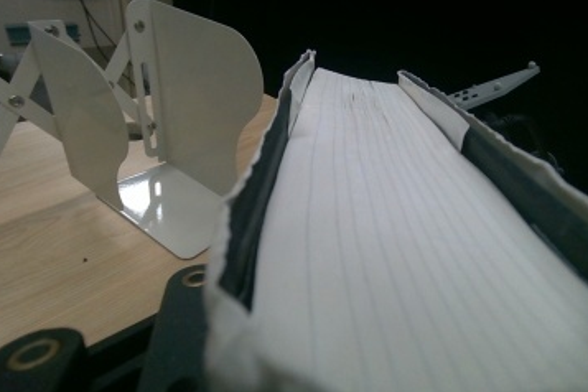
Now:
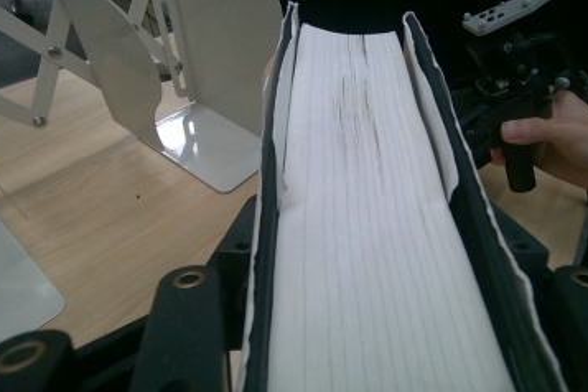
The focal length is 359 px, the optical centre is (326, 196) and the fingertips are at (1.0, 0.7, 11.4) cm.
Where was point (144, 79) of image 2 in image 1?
[111, 136]
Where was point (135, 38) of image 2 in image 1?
[109, 95]
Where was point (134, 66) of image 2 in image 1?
[103, 122]
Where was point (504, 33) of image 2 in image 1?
[479, 113]
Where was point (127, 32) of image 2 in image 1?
[101, 88]
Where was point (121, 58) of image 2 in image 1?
[90, 113]
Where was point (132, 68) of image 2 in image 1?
[100, 124]
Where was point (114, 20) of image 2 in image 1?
[89, 75]
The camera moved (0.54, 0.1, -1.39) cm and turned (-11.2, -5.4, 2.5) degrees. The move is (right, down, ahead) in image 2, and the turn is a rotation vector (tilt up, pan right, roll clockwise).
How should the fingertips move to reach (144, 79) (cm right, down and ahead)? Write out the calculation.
Same point in image 1: (111, 136)
Lens distortion: small
With the camera's turn undone = (111, 136) rotated by (11.2, 5.4, -2.5) degrees = (142, 75)
Disparity in y = 75 - 79 = -4 px, too small to triangulate
Depth ~ 27.9 cm
Right of the camera ~ -14.3 cm
Down from the camera ~ -9.1 cm
From the fingertips = (right, down, depth) - fingertips = (-14.3, -9.1, 27.9) - (1.0, 0.7, 11.4) = (-15.3, -9.8, 16.5) cm
Would the fingertips close on that exact spot? no
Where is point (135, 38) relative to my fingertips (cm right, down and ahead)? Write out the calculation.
Same point in image 1: (109, 95)
Lens distortion: small
With the camera's turn undone = (109, 95) rotated by (11.2, 5.4, -2.5) degrees = (133, 31)
Disparity in y = 31 - 38 = -7 px, too small to triangulate
Depth ~ 25.2 cm
Right of the camera = (x - centre x) * depth / focal length = (135 - 326) * 25.2 / 359 = -13.4 cm
Down from the camera = (y - centre y) * depth / focal length = (38 - 196) * 25.2 / 359 = -11.1 cm
From the fingertips = (right, down, depth) - fingertips = (-13.4, -11.1, 25.2) - (1.0, 0.7, 11.4) = (-14.4, -11.8, 13.8) cm
Would the fingertips close on that exact spot? no
